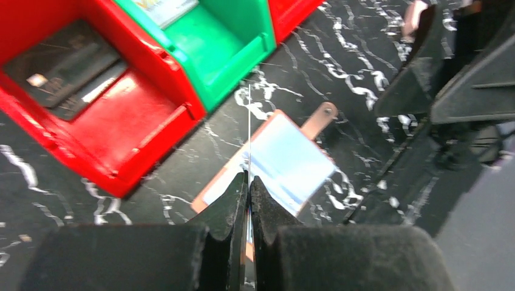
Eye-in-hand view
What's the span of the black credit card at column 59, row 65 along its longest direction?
89 millimeters

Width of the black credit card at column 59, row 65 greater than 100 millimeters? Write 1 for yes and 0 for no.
0

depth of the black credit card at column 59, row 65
259 millimeters

